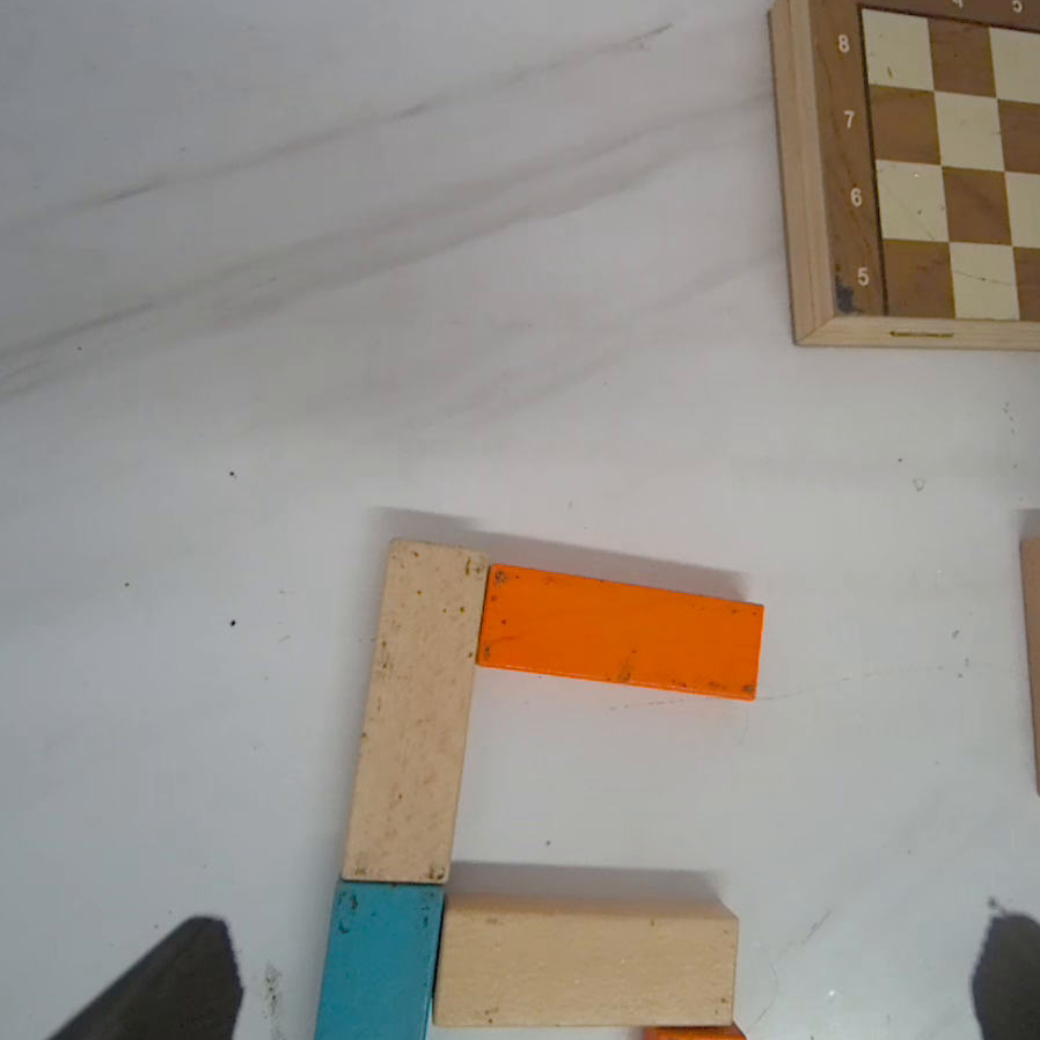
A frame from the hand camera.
1. Can you estimate how long the orange top bar at pixel 563,625 is in centimeters? No need to be exact. Answer in a sentence.
The longest measurement of the orange top bar at pixel 563,625 is around 9 centimetres.
2. How far into the scene is the orange top bar at pixel 563,625, counting from the camera in centimeters? No need to be exact. Answer in a sentence.
The orange top bar at pixel 563,625 is at a depth of 24 centimetres.
3. Say the depth of the teal block at pixel 370,1037. (Unit: centimeters) No need to be exact. Answer in a sentence.
Measured from the camera, the teal block at pixel 370,1037 is 21 centimetres away.
